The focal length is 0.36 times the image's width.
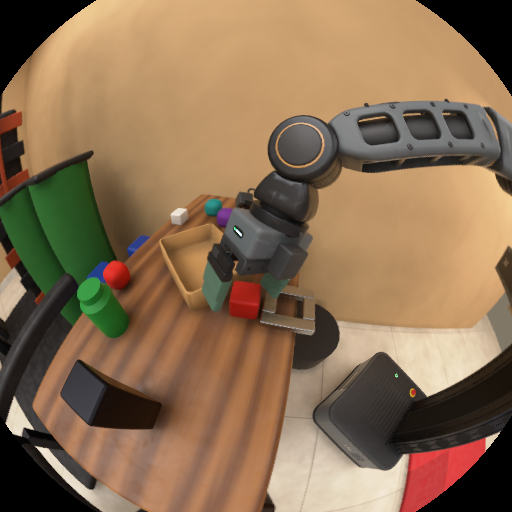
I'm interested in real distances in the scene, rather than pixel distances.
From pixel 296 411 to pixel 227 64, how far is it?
1505 mm

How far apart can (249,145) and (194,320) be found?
0.603m

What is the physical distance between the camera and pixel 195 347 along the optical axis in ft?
0.768

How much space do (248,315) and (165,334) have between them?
13.6 cm

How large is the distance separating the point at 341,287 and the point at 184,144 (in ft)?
3.395

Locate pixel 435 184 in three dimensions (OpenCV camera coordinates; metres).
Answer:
(0.762, -0.304, 0.457)

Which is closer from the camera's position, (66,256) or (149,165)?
(66,256)

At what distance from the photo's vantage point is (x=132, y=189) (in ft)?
2.581

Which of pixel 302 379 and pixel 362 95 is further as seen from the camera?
pixel 302 379

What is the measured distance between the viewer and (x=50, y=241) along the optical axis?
1.225ft

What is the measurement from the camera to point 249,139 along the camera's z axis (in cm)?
56.8

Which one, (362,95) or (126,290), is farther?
(362,95)

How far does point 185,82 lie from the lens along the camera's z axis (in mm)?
436

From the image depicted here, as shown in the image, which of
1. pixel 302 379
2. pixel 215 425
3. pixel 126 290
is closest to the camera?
pixel 215 425

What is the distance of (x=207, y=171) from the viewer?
675mm

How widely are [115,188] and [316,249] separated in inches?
46.01

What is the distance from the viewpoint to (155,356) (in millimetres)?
210

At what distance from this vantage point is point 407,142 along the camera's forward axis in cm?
9.3

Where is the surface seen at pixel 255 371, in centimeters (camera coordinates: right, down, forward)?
(-0.1, 16.0, 21.7)

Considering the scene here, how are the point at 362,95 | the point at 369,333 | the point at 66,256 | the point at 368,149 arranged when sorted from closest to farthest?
the point at 368,149
the point at 362,95
the point at 66,256
the point at 369,333

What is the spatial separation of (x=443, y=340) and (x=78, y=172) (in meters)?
2.629

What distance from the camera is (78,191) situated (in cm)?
40.1

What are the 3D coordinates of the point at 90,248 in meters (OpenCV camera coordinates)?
(-0.668, -0.030, 0.519)
